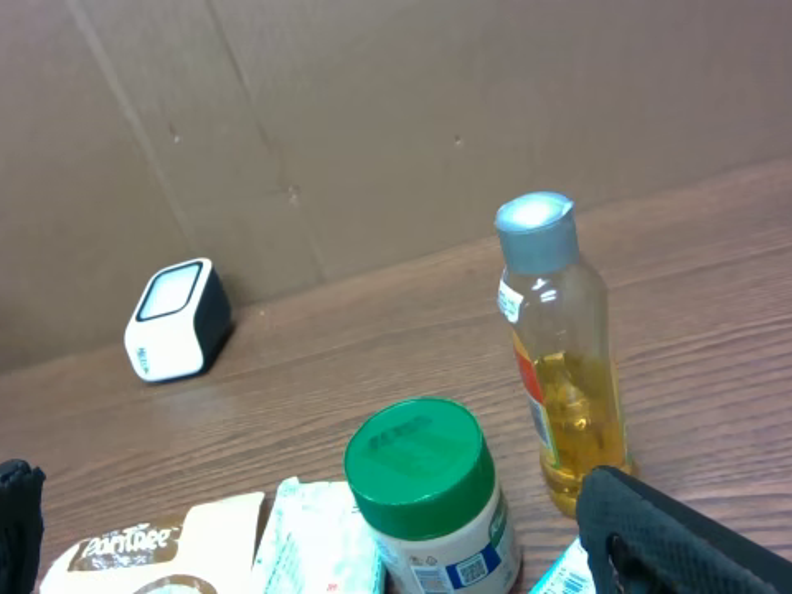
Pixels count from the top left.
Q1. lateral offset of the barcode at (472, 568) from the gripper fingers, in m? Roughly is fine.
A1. right: 0.06 m

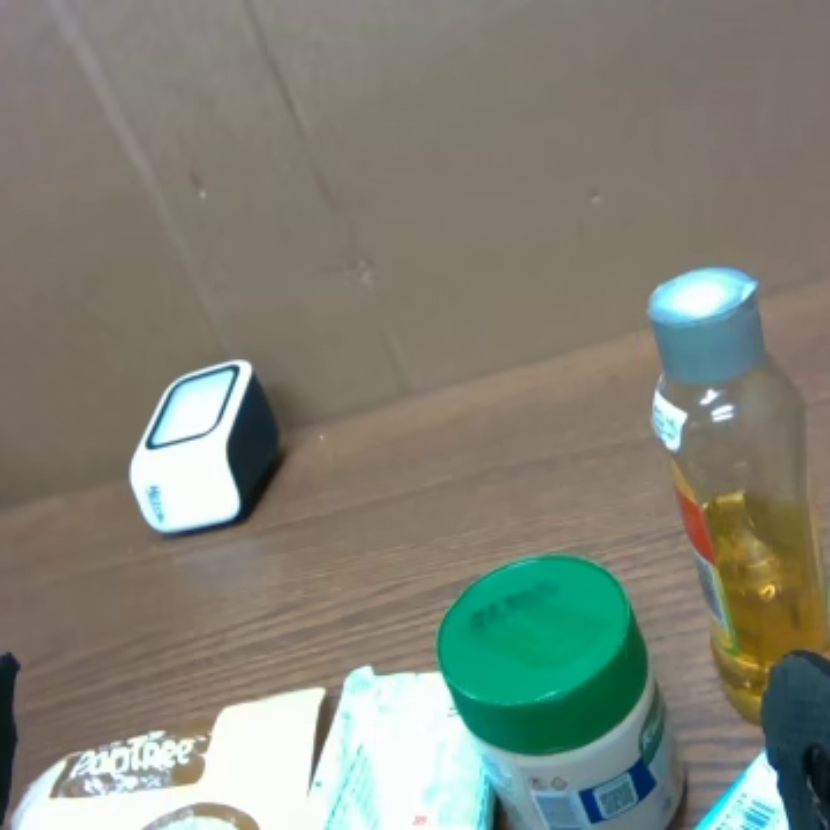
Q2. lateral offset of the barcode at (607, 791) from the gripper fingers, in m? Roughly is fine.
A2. right: 0.06 m

